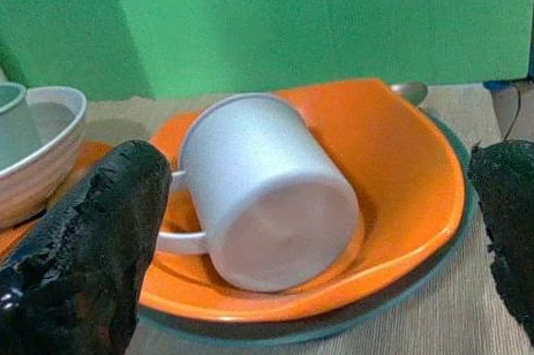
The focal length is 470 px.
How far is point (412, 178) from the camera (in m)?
0.251
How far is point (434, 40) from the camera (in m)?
0.403
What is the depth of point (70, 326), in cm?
6.3
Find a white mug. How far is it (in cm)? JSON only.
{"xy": [273, 203], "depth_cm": 21.7}
